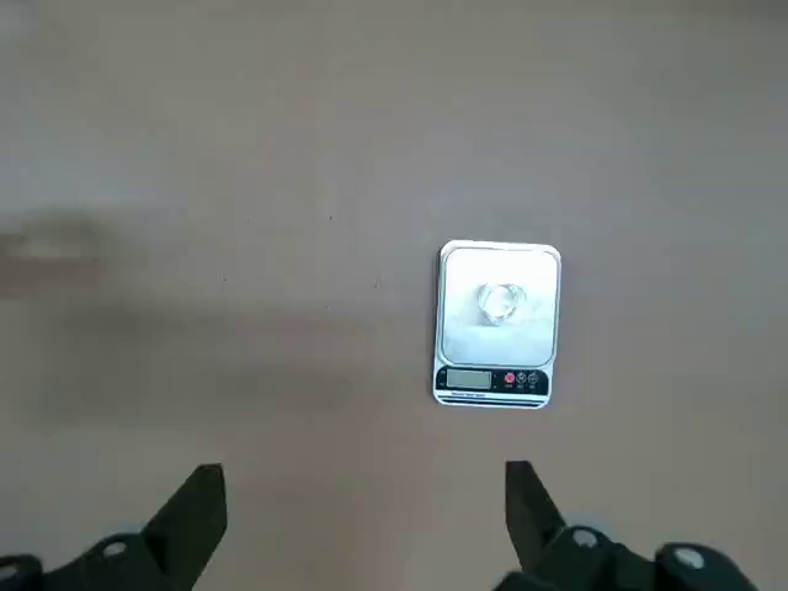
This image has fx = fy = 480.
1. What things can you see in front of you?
A digital scale, a small clear round object, and black gripper fingers
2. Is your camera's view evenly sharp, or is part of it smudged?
Partly smudged, with a blurry patch on the left
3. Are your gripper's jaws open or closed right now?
Open, spread wide apart
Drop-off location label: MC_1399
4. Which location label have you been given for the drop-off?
MC_1399
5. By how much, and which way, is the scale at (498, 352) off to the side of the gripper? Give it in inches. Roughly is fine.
Right by 5in
